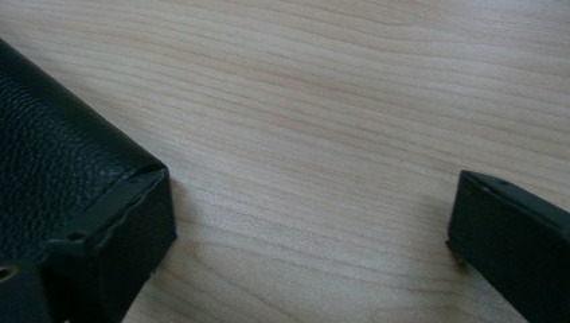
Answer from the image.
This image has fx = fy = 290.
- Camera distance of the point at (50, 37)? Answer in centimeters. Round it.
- about 14 cm
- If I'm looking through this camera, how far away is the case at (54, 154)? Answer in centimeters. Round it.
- about 8 cm
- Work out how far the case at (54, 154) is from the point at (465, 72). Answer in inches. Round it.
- about 6 in
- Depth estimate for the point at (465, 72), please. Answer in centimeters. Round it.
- about 13 cm
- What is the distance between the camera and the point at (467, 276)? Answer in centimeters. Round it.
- about 9 cm
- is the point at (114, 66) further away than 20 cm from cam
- no
